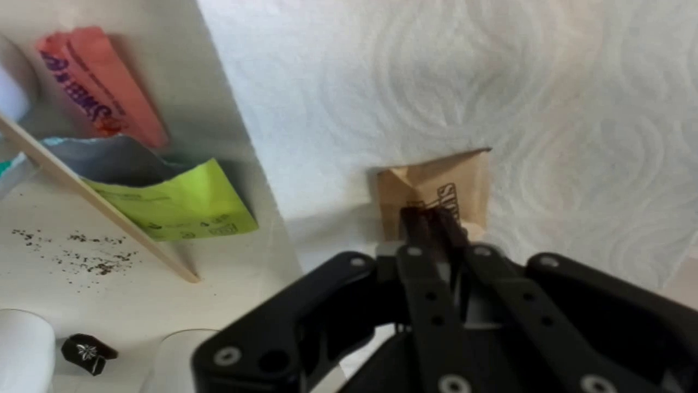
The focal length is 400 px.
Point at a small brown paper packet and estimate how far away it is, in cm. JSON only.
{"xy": [475, 186], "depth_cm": 16.0}
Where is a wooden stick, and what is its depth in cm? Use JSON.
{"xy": [109, 207], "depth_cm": 15.0}
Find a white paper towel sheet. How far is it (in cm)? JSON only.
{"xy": [572, 136], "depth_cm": 15.0}
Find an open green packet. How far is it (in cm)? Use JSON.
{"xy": [180, 202], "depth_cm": 15.0}
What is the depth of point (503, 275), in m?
0.112
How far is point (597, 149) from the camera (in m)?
0.153
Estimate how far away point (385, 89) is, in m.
0.136
